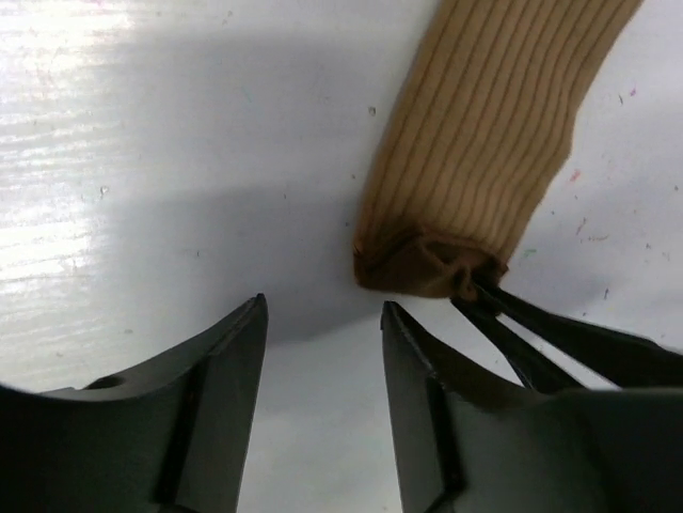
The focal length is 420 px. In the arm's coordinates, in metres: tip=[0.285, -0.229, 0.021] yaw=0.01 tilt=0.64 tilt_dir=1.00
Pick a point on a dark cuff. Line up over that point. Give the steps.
Dark cuff: pixel (427, 267)
Where the gripper would land: (312, 294)
Gap right in the picture ≈ 0.035 m
Gap up in the picture ≈ 0.015 m
Picture right, in the arm's axes = (cos(yaw), sin(yaw)) = (cos(0.01), sin(0.01)) = (1.000, 0.010)
Picture up, in the arm's axes = (-sin(yaw), cos(yaw)) = (-0.010, 1.000)
Move = gap right × picture right + gap up × picture up = 0.035 × (1.000, 0.010) + 0.015 × (-0.010, 1.000) = (0.035, 0.015) m
New position = tip + move = (0.285, -0.229) + (0.035, 0.015) = (0.320, -0.214) m
Length of the move = √(0.035² + 0.015²) = 0.038 m
Lined up to begin with (within 0.02 m)? 0.038 ≥ 0.02, so no
